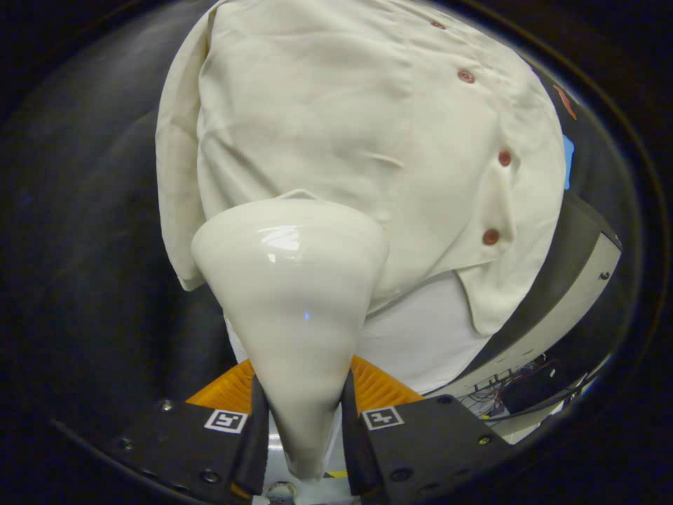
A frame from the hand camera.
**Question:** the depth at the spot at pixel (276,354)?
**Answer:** Depth: 8.8 centimetres.

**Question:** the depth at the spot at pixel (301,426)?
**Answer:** Depth: 7.9 centimetres.

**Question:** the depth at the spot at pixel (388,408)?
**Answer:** Depth: 6.3 centimetres.

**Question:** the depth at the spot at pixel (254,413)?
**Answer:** Depth: 6.4 centimetres.

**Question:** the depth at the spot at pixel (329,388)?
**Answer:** Depth: 8.8 centimetres.

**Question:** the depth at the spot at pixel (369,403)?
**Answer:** Depth: 7.5 centimetres.

